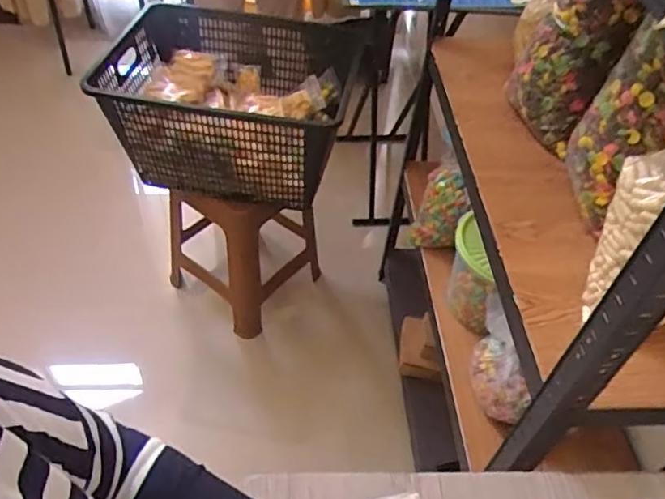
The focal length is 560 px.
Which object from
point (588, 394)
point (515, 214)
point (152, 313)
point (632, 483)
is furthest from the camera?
point (152, 313)

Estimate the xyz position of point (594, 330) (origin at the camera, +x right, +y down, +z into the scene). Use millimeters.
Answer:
(273, 84, 593)

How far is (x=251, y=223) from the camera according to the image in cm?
148.7

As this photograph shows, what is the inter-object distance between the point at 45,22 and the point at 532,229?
223.8cm

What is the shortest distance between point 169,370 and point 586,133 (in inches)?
65.17

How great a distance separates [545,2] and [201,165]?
2.644ft

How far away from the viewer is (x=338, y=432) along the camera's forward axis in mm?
1893

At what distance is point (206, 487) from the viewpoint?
42.0cm

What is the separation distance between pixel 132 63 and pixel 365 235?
1.775 meters

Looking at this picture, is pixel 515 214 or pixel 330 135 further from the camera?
pixel 330 135

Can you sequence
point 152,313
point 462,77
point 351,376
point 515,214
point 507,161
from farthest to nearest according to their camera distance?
point 152,313, point 351,376, point 462,77, point 507,161, point 515,214

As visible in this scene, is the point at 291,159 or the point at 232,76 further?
the point at 232,76

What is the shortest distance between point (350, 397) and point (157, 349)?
0.733 meters

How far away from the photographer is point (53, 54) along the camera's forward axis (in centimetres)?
237.3

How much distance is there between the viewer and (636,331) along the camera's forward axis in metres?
0.564

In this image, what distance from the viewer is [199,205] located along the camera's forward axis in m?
1.450

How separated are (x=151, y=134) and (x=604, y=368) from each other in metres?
1.001

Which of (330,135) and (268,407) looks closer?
(330,135)

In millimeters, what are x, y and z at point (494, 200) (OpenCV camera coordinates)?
(266, -81, 932)

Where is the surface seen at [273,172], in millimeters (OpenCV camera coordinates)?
(-137, -179, 1298)

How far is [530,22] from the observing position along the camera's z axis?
1148 millimetres

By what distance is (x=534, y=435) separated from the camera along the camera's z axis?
74.2 centimetres

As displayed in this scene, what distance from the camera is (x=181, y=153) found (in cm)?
126.5
